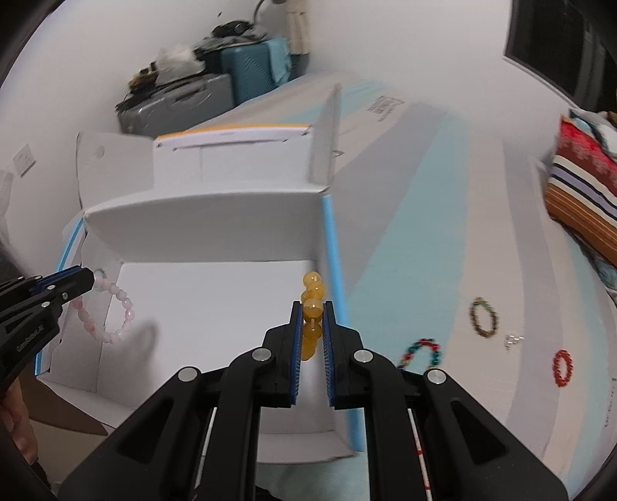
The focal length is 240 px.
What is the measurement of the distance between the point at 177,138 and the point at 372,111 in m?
0.688

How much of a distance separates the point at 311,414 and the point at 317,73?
135.2 centimetres

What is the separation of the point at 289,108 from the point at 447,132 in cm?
59.5

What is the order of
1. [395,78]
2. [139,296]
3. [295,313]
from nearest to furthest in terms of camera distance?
[295,313] → [139,296] → [395,78]

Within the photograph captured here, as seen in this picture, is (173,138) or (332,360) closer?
(332,360)

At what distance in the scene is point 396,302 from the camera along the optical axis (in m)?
0.296

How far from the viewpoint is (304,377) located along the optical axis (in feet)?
0.769

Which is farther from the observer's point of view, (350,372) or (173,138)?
(173,138)

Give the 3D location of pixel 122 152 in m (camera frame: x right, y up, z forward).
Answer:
(-0.335, 0.172, 0.285)

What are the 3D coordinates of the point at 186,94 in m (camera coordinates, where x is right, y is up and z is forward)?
(-0.467, 0.570, 0.629)

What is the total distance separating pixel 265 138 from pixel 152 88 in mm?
645

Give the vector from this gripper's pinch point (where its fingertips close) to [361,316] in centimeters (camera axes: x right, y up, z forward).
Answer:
(5.6, -4.4, 15.4)

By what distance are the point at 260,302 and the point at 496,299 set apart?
0.369 meters

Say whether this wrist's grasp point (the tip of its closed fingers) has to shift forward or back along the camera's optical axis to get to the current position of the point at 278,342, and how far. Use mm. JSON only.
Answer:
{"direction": "back", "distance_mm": 44}

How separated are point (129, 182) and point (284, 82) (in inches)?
39.19

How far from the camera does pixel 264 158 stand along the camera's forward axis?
427 millimetres

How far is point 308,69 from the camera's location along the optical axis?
3.447 feet

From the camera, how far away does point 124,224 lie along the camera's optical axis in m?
0.236

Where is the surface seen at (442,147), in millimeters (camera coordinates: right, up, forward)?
(417, 337, 642)

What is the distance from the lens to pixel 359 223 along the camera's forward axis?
0.386 meters

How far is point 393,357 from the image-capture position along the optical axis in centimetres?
25.0

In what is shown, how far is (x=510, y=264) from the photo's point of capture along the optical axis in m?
0.356

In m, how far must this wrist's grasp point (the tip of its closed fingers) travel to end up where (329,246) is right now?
0.082

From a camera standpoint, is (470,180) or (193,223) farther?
(470,180)

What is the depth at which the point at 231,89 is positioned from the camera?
779mm

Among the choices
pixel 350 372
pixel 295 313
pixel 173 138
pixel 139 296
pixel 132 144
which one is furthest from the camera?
pixel 173 138

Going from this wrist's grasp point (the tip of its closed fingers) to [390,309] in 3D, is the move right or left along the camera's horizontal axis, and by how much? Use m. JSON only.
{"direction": "right", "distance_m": 0.096}
